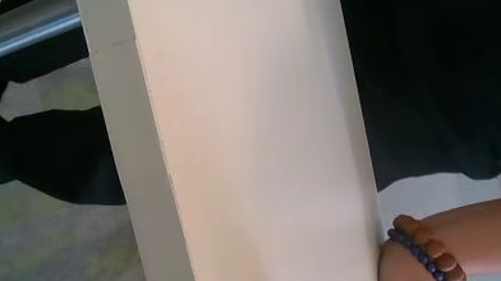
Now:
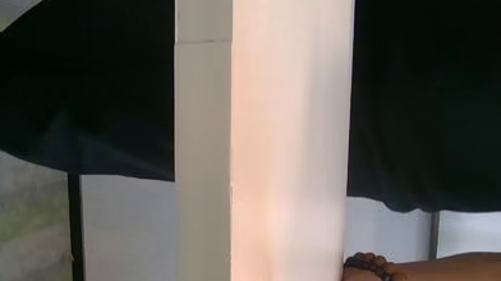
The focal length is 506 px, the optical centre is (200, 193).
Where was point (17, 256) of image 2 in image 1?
out of view
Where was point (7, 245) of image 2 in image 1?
[120, 279]
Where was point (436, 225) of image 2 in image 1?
out of view
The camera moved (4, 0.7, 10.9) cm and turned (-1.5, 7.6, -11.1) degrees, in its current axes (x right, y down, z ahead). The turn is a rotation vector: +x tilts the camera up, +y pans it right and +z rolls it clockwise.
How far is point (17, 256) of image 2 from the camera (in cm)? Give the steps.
In image 1: out of view, so can't triangulate
Estimated depth ≈ 128.5 cm
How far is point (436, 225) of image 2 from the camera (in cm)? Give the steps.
In image 1: out of view, so can't triangulate
Estimated depth ≈ 116.1 cm
